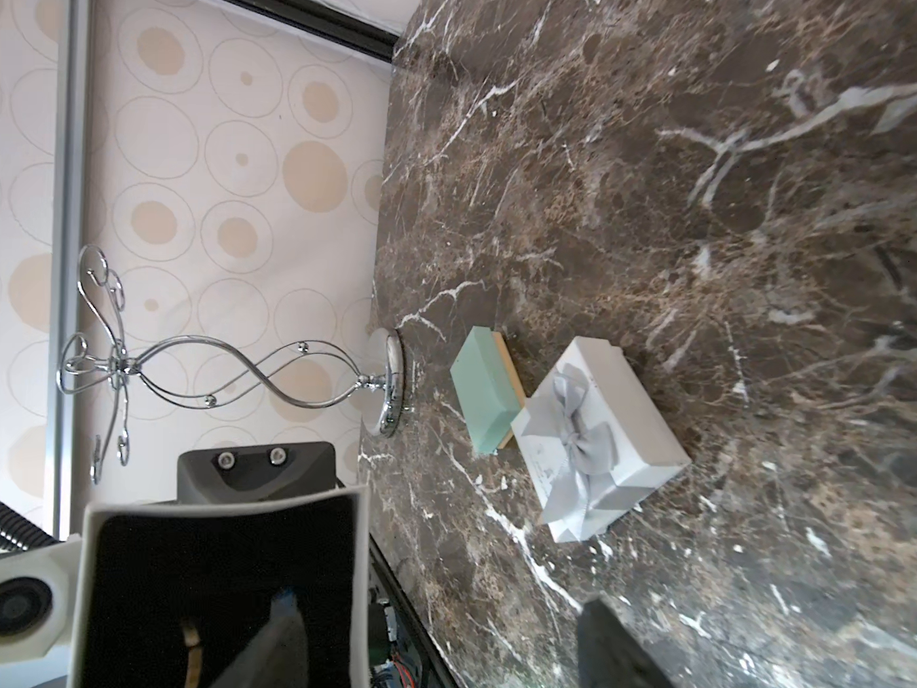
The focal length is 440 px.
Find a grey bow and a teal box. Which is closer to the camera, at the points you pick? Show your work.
Grey bow: pixel (583, 479), depth ≈ 21.4 cm
Teal box: pixel (478, 370), depth ≈ 34.0 cm
Compare the depths: 21.4 < 34.0
Closer to the camera: grey bow
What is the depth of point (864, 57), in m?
0.157
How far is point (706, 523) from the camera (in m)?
0.201
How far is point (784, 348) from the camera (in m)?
0.176
